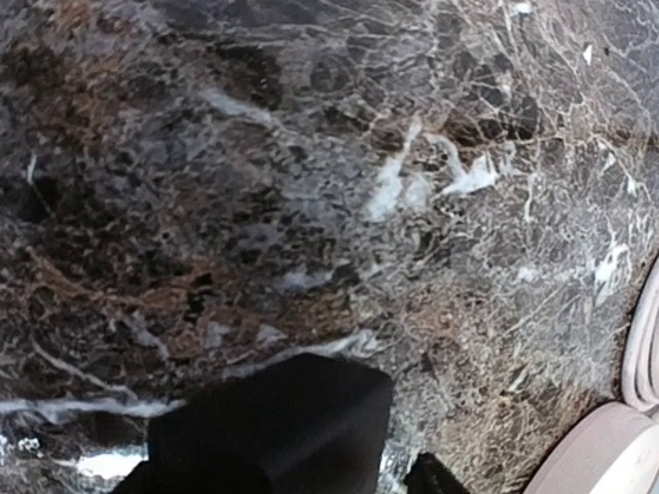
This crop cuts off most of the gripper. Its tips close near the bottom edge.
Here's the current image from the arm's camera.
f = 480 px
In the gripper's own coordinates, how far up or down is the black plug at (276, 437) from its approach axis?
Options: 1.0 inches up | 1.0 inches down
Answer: 1.0 inches up
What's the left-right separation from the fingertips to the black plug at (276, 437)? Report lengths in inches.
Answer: 0.1 inches left
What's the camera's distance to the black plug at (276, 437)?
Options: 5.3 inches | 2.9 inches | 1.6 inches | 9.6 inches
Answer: 2.9 inches
